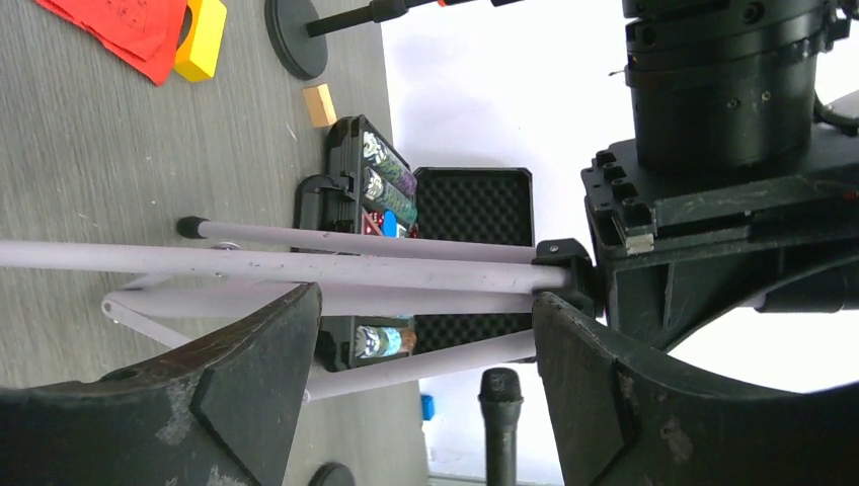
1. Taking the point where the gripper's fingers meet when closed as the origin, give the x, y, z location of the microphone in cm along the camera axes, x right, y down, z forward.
[7.4, 14.3, 30.7]
